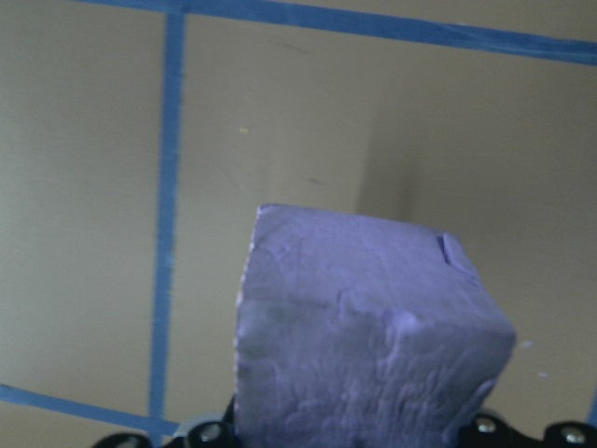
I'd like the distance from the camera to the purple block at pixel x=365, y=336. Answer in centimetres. The depth is 12.0 centimetres.
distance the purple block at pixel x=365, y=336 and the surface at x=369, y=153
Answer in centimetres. ~11.2 centimetres
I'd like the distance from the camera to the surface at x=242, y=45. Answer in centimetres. It's 20.5 centimetres away.
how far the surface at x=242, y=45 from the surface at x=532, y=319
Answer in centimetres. Straight line: 19.8 centimetres.
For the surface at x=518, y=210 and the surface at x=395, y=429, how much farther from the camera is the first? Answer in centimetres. 8.4 centimetres farther.
